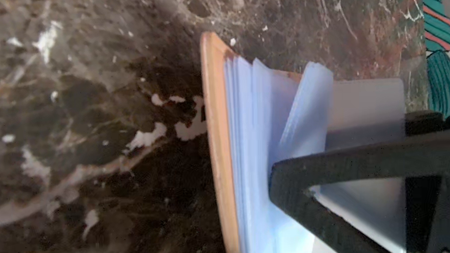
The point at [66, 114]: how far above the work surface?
Its height is 0.0 cm.
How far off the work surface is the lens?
It's 9.5 cm up.
